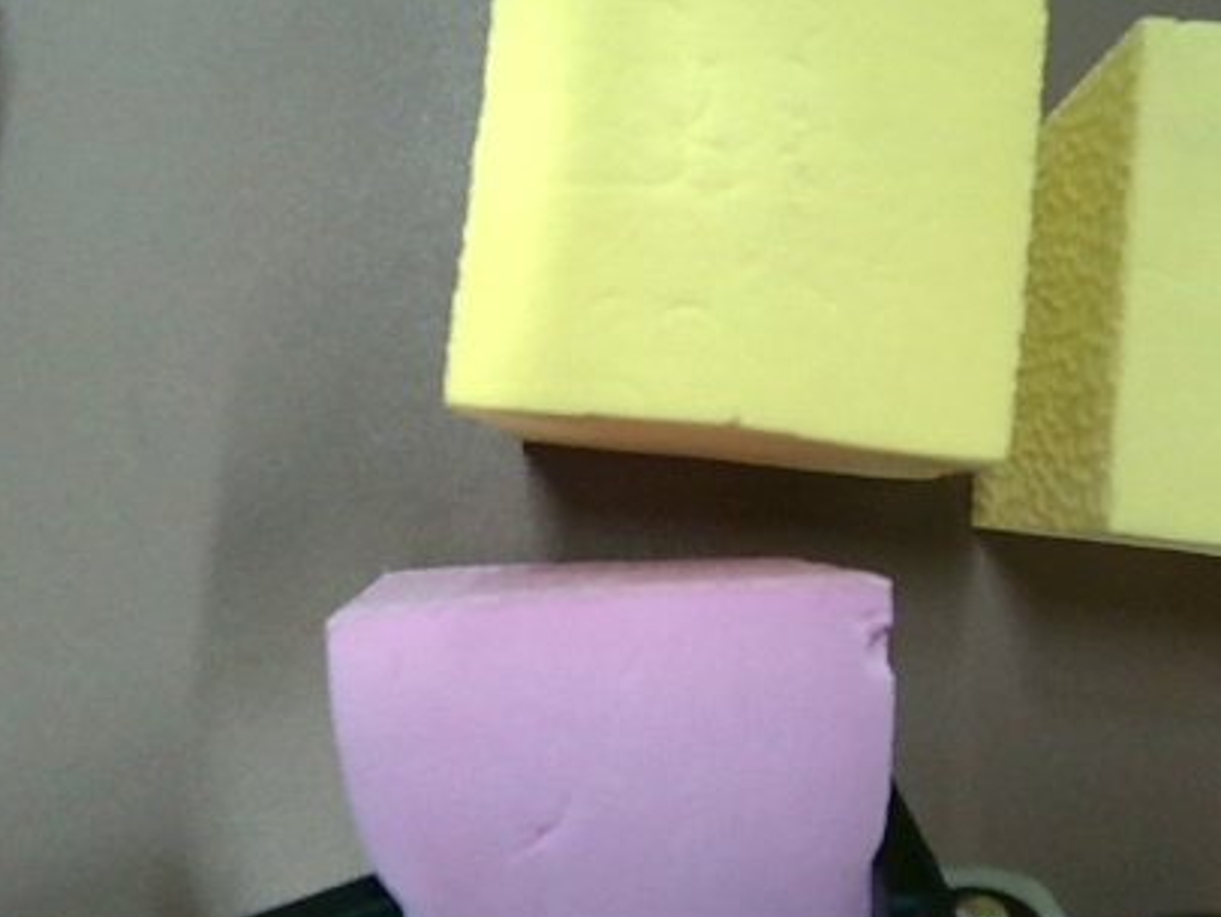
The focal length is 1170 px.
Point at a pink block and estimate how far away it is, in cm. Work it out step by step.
Location: (621, 765)
Edge pixels: (362, 832), (879, 832)
Apparent span = 879 − 362 = 517 px
True span ≈ 5.4 cm
Distance = focal length × true span ÷ apparent span = 1170 × 5.4 ÷ 517 = 12.2 cm
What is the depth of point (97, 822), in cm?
17.7
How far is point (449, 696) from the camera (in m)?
0.115
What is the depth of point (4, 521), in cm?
18.2
